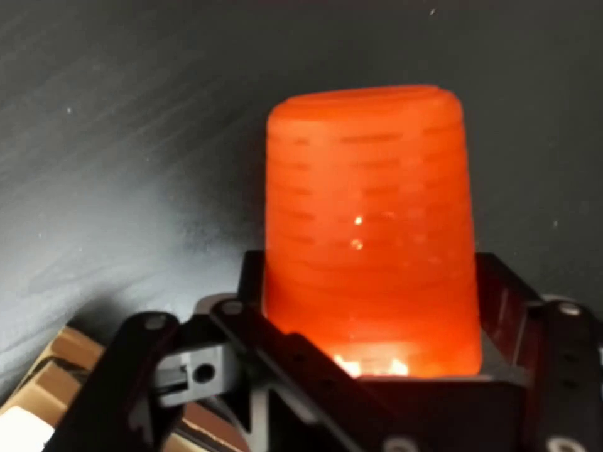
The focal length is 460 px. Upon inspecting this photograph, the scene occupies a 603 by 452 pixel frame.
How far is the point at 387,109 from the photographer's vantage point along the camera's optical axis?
12.3 cm

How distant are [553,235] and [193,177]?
0.170 meters

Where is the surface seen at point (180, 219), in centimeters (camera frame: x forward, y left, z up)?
(18.7, 5.0, 0.3)

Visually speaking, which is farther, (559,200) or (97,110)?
(559,200)

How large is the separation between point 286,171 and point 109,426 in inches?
3.08

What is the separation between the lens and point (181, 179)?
0.184m

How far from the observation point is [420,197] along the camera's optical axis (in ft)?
0.409

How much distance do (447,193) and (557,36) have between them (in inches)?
4.99

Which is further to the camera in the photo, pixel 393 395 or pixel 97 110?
pixel 97 110

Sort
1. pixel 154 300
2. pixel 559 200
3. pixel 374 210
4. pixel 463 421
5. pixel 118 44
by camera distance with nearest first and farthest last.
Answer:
1. pixel 463 421
2. pixel 374 210
3. pixel 118 44
4. pixel 154 300
5. pixel 559 200

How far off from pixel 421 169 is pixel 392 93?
2.4cm

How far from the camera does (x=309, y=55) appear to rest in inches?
7.26

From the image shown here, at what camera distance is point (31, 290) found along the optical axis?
0.180 meters

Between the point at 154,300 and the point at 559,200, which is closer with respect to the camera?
the point at 154,300

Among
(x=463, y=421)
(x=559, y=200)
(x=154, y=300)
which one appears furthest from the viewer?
(x=559, y=200)

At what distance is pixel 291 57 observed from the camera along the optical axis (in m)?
0.183

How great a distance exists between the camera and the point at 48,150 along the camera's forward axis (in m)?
0.171

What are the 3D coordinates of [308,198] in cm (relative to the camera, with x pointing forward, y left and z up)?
(12.6, -0.2, 0.7)

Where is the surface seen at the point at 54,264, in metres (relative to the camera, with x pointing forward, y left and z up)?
(0.180, 0.099, -0.015)

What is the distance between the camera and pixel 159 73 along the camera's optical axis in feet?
0.571

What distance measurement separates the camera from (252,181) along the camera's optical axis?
0.190 m

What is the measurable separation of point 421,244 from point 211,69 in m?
0.108

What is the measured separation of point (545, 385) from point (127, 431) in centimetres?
7.6
